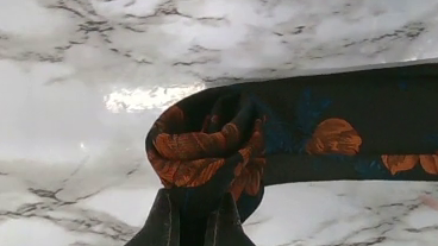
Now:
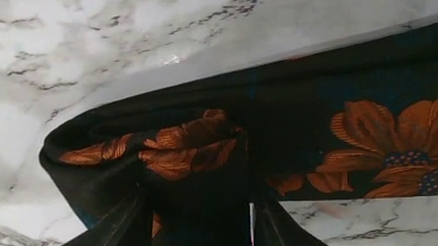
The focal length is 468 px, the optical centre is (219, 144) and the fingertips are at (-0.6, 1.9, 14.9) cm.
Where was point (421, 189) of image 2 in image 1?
out of view
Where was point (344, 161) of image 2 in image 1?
out of view
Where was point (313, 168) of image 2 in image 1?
[436, 150]
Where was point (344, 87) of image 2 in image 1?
out of view
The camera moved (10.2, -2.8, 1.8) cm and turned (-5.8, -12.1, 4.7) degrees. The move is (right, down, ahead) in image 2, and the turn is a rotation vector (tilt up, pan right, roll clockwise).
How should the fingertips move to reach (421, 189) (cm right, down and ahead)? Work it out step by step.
In image 1: out of view, so can't triangulate
Estimated depth ≈ 14.9 cm
Right of the camera = (x - centre x) · depth / focal length = (421 - 219) · 14.9 / 468 = 6.4 cm
Down from the camera = (y - centre y) · depth / focal length = (189 - 144) · 14.9 / 468 = 1.4 cm
Offset = (right, down, depth) - fingertips = (6.4, 1.4, 14.9) - (-0.6, 1.9, 14.9) = (7.0, -0.5, 0.0) cm
Between the fingers? no
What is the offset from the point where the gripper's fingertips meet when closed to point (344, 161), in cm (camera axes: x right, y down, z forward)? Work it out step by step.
In image 1: out of view, so can't triangulate
Estimated depth ≈ 14.6 cm
Right of the camera = (x - centre x) · depth / focal length = (344 - 219) · 14.6 / 468 = 3.9 cm
Down from the camera = (y - centre y) · depth / focal length = (161 - 144) · 14.6 / 468 = 0.5 cm
Offset = (right, down, depth) - fingertips = (3.9, 0.5, 14.6) - (-0.6, 1.9, 14.9) = (4.5, -1.4, -0.3) cm
Between the fingers? maybe
